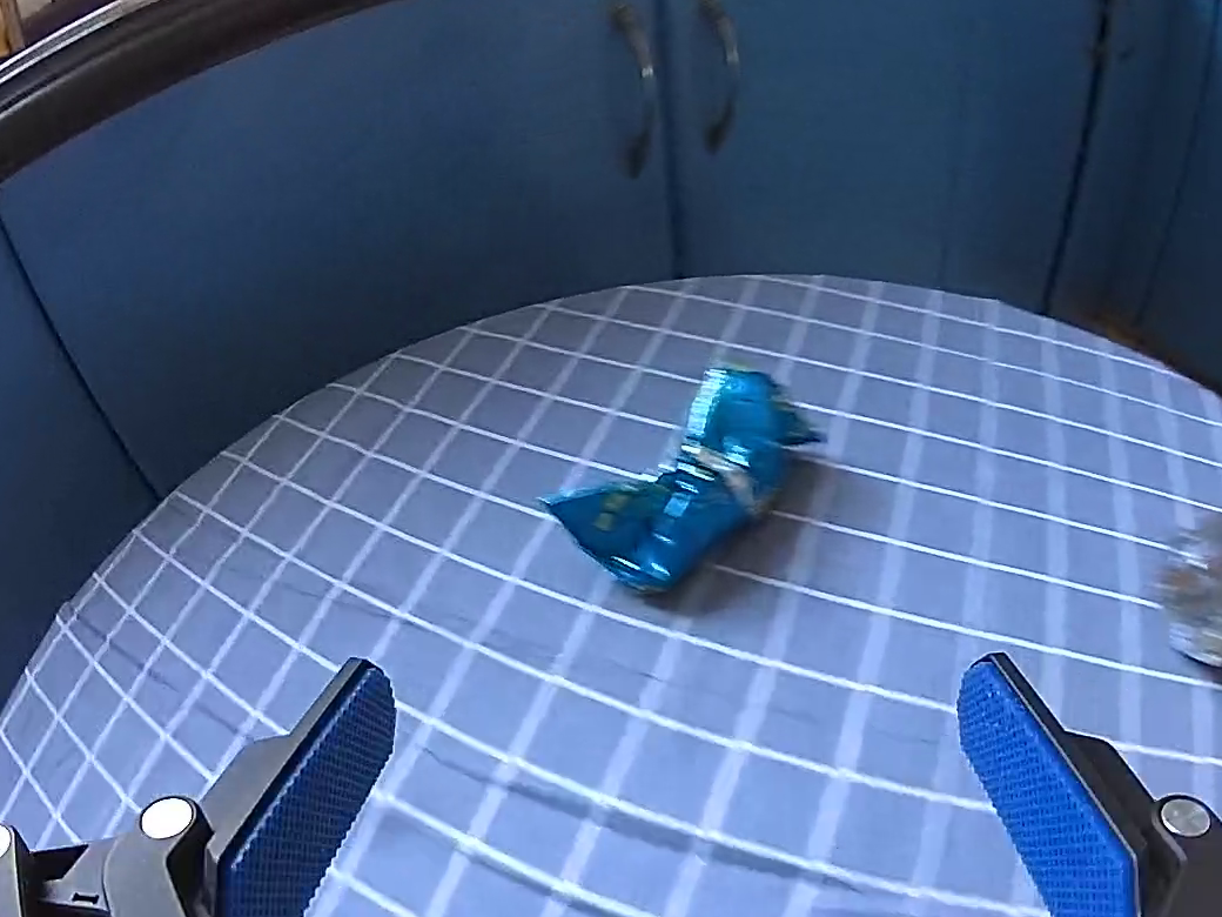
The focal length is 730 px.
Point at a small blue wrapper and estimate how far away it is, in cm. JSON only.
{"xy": [653, 529], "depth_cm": 20.1}
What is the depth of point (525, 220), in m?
0.40
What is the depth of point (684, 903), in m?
0.15
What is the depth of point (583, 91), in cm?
36.9
